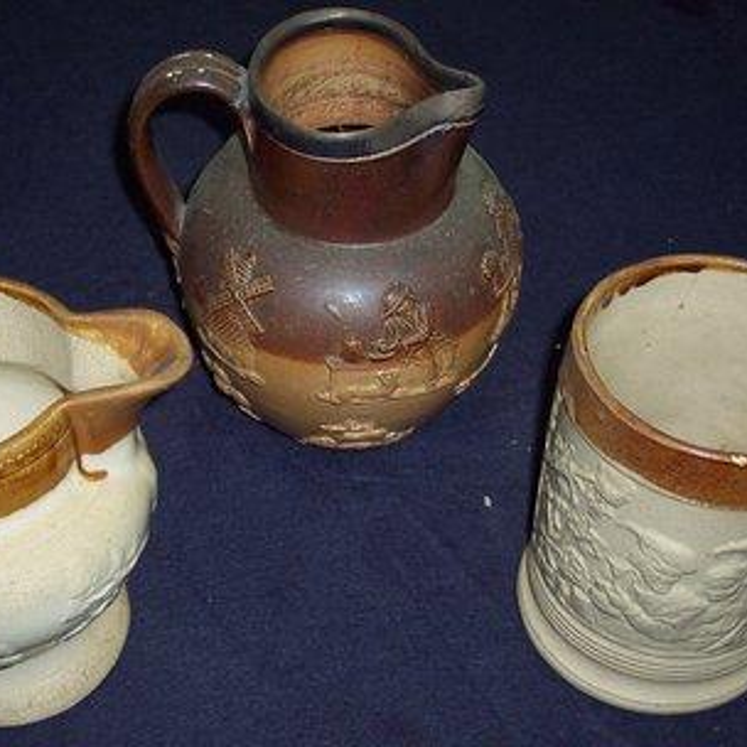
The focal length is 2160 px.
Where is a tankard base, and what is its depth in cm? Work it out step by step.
Position in the image: (635, 684)
Opposite edges: (529, 637), (740, 694)
Size in the image = √((740 − 529)² + (694 − 637)²) = 219 px
True size ≈ 7.8 cm
Depth = focal length × true size ÷ size in the image = 2160 × 7.8 ÷ 219 = 76.9 cm
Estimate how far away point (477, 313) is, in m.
0.77
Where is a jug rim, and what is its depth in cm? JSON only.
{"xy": [8, 455], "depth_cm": 67.3}
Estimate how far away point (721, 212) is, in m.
0.97
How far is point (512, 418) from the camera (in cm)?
86.8
